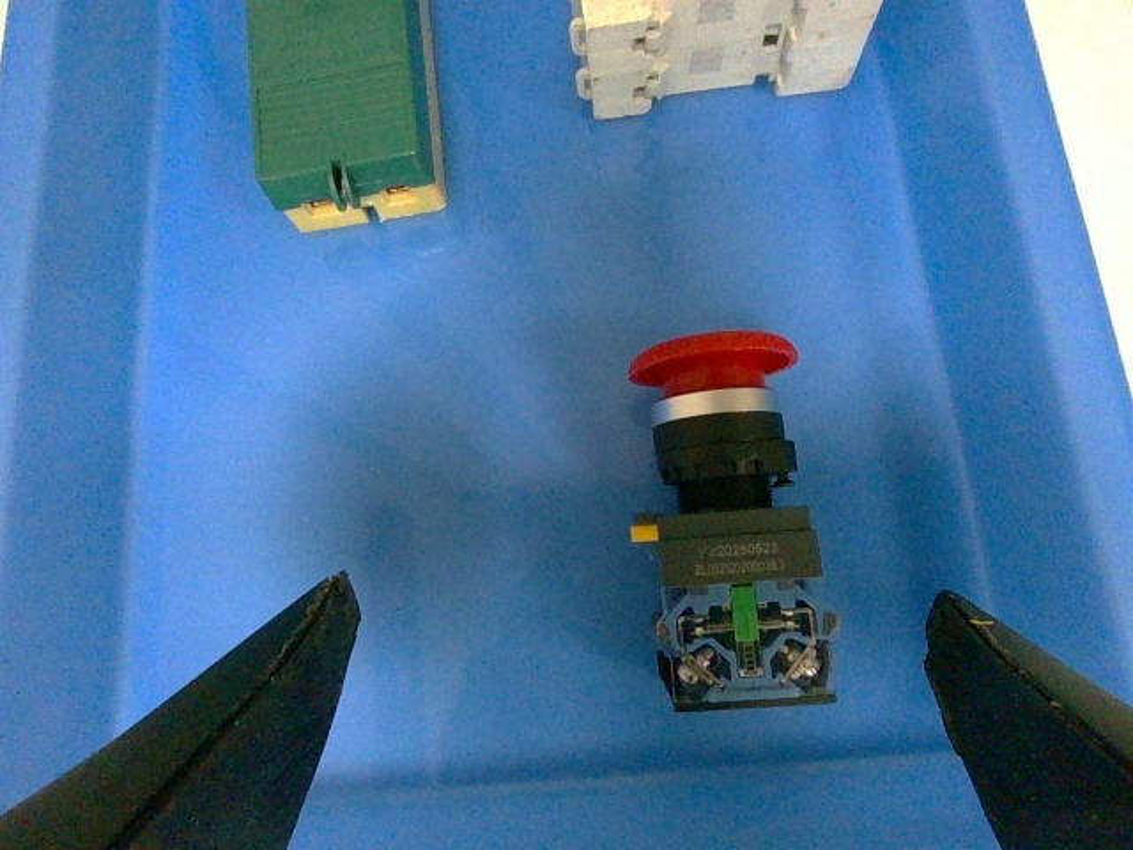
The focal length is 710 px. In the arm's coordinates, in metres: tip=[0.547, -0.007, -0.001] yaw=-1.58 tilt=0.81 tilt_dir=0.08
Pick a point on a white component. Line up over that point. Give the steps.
White component: at (723, 50)
Going straight down, the gripper lands at: (625, 609)
Gap right in the picture ≈ 0.027 m
Gap up in the picture ≈ 0.141 m
Picture right, in the arm's axes = (cos(yaw), sin(yaw)) = (cos(-1.58), sin(-1.58)) = (-0.009, -1.000)
Picture up, in the arm's axes = (-sin(yaw), cos(yaw)) = (1.000, -0.009)
Move = gap right × picture right + gap up × picture up = 0.027 × (-0.009, -1.000) + 0.141 × (1.000, -0.009) = (0.141, -0.028) m
Goal = tip + move = (0.547, -0.007) + (0.141, -0.028) = (0.688, -0.035) m
Length of the move = √(0.141² + (-0.028)²) = 0.144 m
Lined up already (within 0.02 m)? 0.144 ≥ 0.02, so no
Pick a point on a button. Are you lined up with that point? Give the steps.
Button: at (735, 549)
Going straight down, the gripper lands at: (625, 609)
Gap right in the picture ≈ 0.023 m
Gap up in the picture ≈ 0.010 m
Picture right, in the arm's axes = (cos(yaw), sin(yaw)) = (cos(-1.58), sin(-1.58)) = (-0.009, -1.000)
Picture up, in the arm's axes = (-sin(yaw), cos(yaw)) = (1.000, -0.009)
Move = gap right × picture right + gap up × picture up = 0.023 × (-0.009, -1.000) + 0.010 × (1.000, -0.009) = (0.010, -0.023) m
Goal = tip + move = (0.547, -0.007) + (0.010, -0.023) = (0.557, -0.030) m
Length of the move = √(0.010² + (-0.023)²) = 0.025 m
Lined up (within 0.02 m)? 0.025 ≥ 0.02, so no
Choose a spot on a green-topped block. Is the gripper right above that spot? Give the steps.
Green-topped block: at (342, 107)
Going straight down, the gripper lands at: (625, 609)
Gap right in the picture ≈ -0.071 m
Gap up in the picture ≈ 0.120 m
Picture right, in the arm's axes = (cos(yaw), sin(yaw)) = (cos(-1.58), sin(-1.58)) = (-0.009, -1.000)
Picture up, in the arm's axes = (-sin(yaw), cos(yaw)) = (1.000, -0.009)
Move = gap right × picture right + gap up × picture up = -0.071 × (-0.009, -1.000) + 0.120 × (1.000, -0.009) = (0.121, 0.070) m
Goal = tip + move = (0.547, -0.007) + (0.121, 0.070) = (0.668, 0.063) m
Length of the move = √(0.121² + 0.070²) = 0.140 m
Lined up (within 0.02 m)? 0.140 ≥ 0.02, so no
